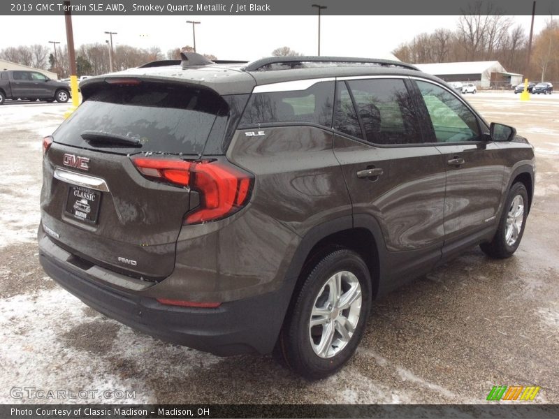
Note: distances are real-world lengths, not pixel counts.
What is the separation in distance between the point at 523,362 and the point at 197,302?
84.4 inches

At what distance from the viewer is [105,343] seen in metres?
3.12

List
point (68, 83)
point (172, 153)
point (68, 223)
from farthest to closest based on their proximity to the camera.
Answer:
point (68, 83), point (68, 223), point (172, 153)

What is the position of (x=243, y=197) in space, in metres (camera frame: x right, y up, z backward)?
(-0.17, 0.06, -2.19)

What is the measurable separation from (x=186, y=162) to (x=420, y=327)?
2188mm

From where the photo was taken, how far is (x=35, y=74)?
25297 mm

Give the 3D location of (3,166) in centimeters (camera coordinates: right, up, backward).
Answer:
(-505, 79, -867)

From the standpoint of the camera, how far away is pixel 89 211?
2521 millimetres

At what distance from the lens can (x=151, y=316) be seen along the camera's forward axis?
2.27 metres

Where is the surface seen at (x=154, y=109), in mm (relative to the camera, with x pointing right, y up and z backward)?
(-650, 516, -2455)

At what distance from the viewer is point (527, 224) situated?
5.97 metres

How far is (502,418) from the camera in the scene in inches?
98.3

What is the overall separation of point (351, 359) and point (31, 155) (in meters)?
9.09

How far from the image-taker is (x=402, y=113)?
3309mm

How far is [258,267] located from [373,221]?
94 cm

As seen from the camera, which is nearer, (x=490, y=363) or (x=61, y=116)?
(x=490, y=363)

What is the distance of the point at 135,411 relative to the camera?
2496 millimetres

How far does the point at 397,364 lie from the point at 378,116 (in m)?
1.57

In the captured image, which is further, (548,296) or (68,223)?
(548,296)

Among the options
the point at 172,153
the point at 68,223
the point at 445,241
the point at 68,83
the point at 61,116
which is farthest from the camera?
the point at 68,83

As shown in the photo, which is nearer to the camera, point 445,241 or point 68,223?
point 68,223

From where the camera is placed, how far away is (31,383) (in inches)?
106

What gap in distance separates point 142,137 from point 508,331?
280cm
